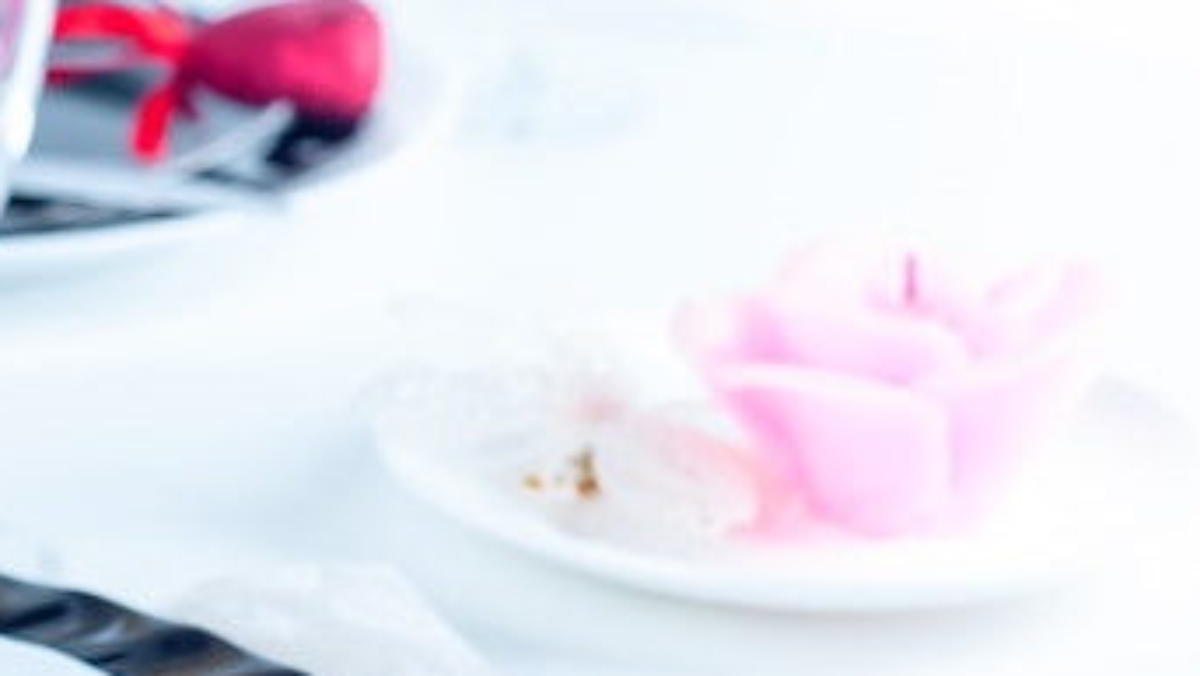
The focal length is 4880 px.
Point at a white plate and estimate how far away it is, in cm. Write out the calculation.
Position in the image: (799, 572)
Edge pixels: (393, 474), (1142, 523)
Apparent size = √((1142 - 393)² + (523 - 474)²) = 751 px
Actual size ≈ 16.6 cm
Depth = focal length · actual size / apparent size = 4880 · 16.6 / 751 = 107.9 cm
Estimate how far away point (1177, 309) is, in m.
1.283
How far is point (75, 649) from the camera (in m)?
0.949
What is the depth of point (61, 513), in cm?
109.7
